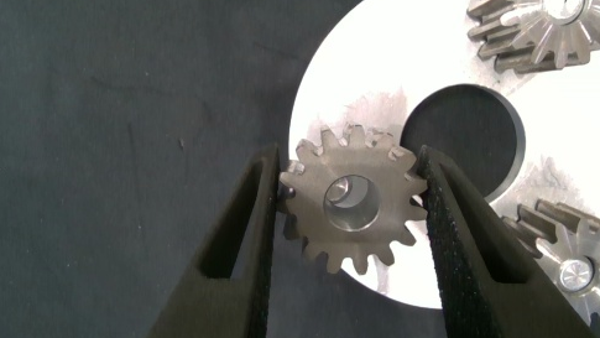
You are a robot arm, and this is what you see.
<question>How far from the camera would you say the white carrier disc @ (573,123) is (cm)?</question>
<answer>15.4 cm.</answer>
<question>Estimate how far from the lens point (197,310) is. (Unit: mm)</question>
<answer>71 mm.</answer>
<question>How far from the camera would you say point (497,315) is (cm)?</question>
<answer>6.9 cm.</answer>
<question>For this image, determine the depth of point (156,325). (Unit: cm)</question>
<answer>6.9 cm.</answer>
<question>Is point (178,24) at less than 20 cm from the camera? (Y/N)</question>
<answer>Y.</answer>
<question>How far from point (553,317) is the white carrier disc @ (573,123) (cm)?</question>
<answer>11.6 cm.</answer>
